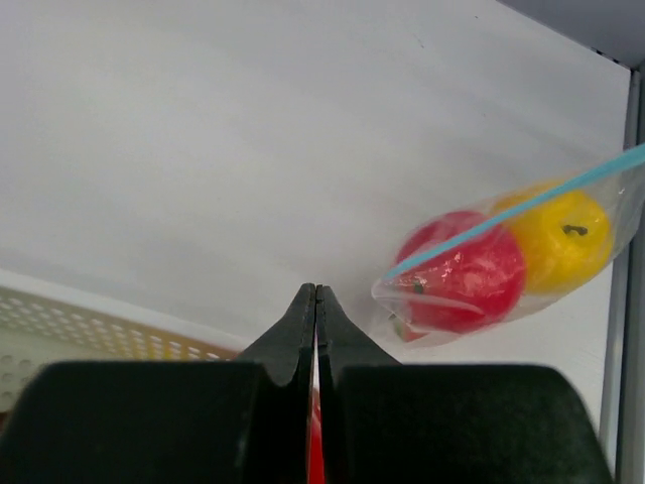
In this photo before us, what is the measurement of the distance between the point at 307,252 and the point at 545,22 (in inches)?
23.16

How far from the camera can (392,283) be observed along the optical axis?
24.5 centimetres

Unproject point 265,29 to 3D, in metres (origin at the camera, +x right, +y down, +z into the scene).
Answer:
(-0.067, -0.248, 0.448)

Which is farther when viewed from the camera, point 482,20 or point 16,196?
point 482,20

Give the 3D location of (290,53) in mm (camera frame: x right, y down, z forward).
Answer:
(-38, -217, 441)

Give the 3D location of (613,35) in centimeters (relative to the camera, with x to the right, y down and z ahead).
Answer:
(46.2, -33.5, 62.2)

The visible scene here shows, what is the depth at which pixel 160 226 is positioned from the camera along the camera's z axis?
0.328 meters

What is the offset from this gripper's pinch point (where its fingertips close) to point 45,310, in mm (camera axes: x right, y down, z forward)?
(-159, 18, 76)

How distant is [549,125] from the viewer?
19.43 inches

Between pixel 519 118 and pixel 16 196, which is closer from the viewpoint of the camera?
pixel 16 196

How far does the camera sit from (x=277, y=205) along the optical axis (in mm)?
361

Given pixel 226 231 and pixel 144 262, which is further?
pixel 226 231

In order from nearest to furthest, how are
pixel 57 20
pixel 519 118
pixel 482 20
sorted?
pixel 57 20, pixel 519 118, pixel 482 20

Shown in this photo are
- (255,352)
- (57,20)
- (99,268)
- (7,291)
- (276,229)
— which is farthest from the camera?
(57,20)

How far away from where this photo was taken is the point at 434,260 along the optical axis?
0.769 ft

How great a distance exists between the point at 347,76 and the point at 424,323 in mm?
318

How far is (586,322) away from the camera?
0.385 m

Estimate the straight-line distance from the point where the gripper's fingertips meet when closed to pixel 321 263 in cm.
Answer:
19.8

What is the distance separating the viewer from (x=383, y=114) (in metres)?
0.436

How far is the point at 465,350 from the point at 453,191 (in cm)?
16.6

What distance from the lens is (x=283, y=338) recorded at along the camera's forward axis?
92 millimetres

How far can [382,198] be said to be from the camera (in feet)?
1.279

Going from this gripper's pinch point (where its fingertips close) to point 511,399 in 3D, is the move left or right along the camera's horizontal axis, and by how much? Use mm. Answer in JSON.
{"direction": "right", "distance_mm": 17}

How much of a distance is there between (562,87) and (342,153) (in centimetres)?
35.9

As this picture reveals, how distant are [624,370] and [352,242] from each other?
0.294 meters

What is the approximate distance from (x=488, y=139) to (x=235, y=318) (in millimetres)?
351

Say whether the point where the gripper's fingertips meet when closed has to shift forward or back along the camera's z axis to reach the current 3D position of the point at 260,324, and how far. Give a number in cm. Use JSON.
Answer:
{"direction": "forward", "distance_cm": 16.5}
